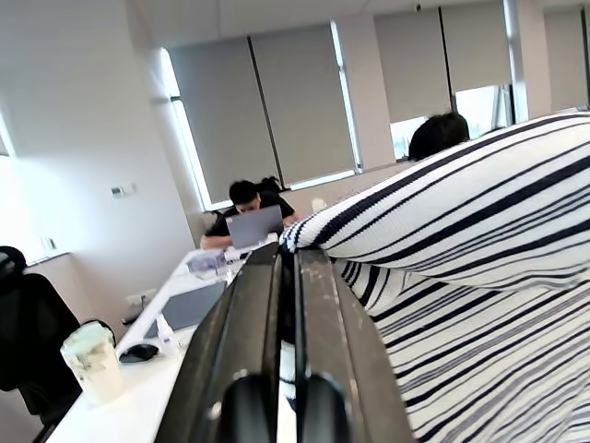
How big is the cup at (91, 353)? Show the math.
Real size: about 17.6 cm
Edge pixels: (76, 329), (117, 395)
Size in pixels = sqrt((117 - 76)^2 + (395 - 329)^2) = 78 px
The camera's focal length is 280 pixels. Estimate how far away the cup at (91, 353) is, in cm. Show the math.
Depth = focal length * real size / size in pixels = 280 * 17.6 / 78 = 63.2 cm
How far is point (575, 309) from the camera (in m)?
0.126
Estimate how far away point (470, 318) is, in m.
0.125
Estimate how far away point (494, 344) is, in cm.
12.9
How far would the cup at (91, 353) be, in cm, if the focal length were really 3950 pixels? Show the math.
Depth = focal length * real size / size in pixels = 3950 * 17.6 / 78 = 891.3 cm
